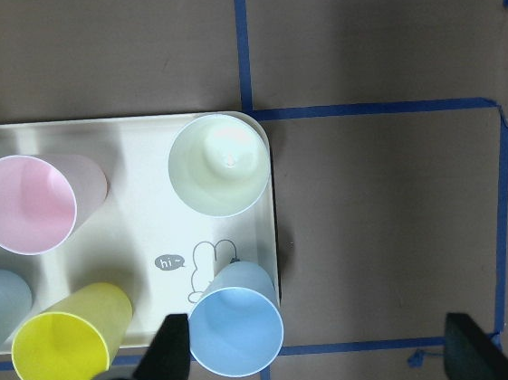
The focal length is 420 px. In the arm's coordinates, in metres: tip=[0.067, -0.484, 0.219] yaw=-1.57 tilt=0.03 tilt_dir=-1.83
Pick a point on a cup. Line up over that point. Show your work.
Cup: pixel (47, 192)
Where the gripper would land: (295, 200)
Gap right in the picture ≈ -0.221 m
Gap up in the picture ≈ 0.017 m
Picture right, in the arm's axes = (cos(yaw), sin(yaw)) = (cos(-1.57), sin(-1.57)) = (0.001, -1.000)
Picture up, in the arm's axes = (-sin(yaw), cos(yaw)) = (1.000, 0.001)
Move = gap right × picture right + gap up × picture up = -0.221 × (0.001, -1.000) + 0.017 × (1.000, 0.001) = (0.017, 0.221) m
New position = tip + move = (0.067, -0.484) + (0.017, 0.221) = (0.084, -0.263) m
Distance to move = √(0.017² + 0.221²) = 0.222 m
Already lined up (within 0.02 m)? 0.222 ≥ 0.02, so no
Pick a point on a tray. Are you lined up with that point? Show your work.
Tray: pixel (146, 243)
Where the gripper would land: (295, 200)
Gap right in the picture ≈ -0.144 m
Gap up in the picture ≈ -0.039 m
Picture right, in the arm's axes = (cos(yaw), sin(yaw)) = (cos(-1.57), sin(-1.57)) = (0.001, -1.000)
Picture up, in the arm's axes = (-sin(yaw), cos(yaw)) = (1.000, 0.001)
Move = gap right × picture right + gap up × picture up = -0.144 × (0.001, -1.000) + (-0.039) × (1.000, 0.001) = (-0.039, 0.144) m
New position = tip + move = (0.067, -0.484) + (-0.039, 0.144) = (0.028, -0.340) m
Distance to move = √((-0.039)² + 0.144²) = 0.149 m
Lined up (within 0.02 m)? 0.149 ≥ 0.02, so no
